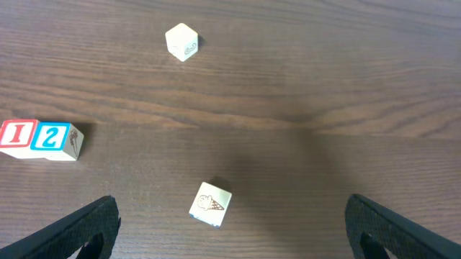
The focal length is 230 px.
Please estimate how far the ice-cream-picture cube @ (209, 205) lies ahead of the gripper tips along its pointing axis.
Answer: 8.9 centimetres
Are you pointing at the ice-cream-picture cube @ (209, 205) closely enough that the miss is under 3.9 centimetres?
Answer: no
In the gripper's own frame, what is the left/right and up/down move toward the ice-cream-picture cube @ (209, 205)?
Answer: left by 1.7 centimetres; down by 7.8 centimetres
